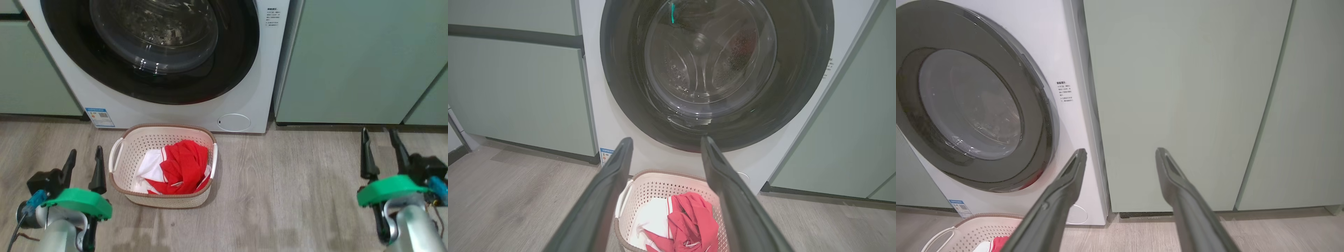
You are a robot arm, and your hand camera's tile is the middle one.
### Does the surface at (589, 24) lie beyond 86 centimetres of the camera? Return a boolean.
false

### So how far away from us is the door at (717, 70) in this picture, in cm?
That's 45.1 centimetres.

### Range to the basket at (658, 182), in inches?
22.5 inches.

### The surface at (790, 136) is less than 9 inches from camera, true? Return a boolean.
false

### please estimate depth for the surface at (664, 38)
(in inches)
Maybe 16.4 inches.

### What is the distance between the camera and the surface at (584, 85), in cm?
Estimated at 49.6 centimetres.

